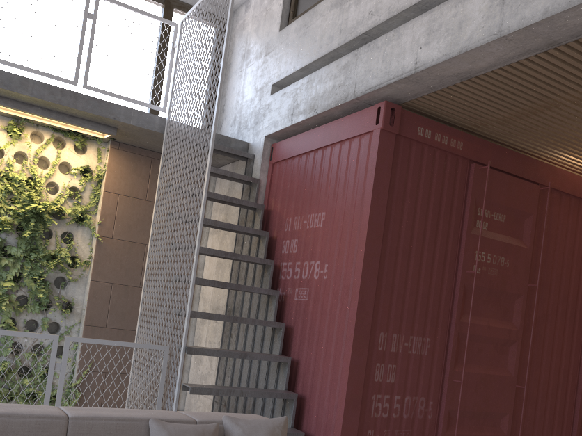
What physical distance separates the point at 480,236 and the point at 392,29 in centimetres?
186

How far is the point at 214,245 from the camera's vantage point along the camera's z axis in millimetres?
7261

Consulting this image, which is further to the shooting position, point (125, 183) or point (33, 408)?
point (125, 183)

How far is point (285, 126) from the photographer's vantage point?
6.25 metres

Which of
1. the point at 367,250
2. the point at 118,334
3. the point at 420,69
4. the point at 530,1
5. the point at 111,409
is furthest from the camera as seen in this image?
the point at 118,334

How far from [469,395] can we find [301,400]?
1508 mm

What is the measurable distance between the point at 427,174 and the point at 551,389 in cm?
261

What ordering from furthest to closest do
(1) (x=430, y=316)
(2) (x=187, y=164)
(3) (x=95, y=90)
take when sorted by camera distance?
(3) (x=95, y=90), (2) (x=187, y=164), (1) (x=430, y=316)

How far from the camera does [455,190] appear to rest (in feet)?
17.8

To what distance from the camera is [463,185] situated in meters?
5.47

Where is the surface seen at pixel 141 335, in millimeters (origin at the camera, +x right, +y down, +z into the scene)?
(-1453, 1140, 5844)

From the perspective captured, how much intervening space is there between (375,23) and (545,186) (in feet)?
7.67

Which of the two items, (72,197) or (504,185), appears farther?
(72,197)

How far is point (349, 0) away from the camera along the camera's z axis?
5.64 meters

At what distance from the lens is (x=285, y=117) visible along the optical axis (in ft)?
20.7

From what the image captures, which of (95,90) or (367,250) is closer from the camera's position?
(367,250)

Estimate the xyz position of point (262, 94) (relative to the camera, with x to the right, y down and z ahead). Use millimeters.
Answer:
(-306, -1332, 6882)

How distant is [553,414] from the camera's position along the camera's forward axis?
5.91 metres

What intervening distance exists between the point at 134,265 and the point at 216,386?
103 inches

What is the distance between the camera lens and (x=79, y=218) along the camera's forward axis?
6904mm

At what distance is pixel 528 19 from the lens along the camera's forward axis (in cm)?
376

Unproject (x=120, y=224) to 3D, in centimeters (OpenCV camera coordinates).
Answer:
(-193, 8, 694)

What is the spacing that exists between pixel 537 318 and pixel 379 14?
3.17m
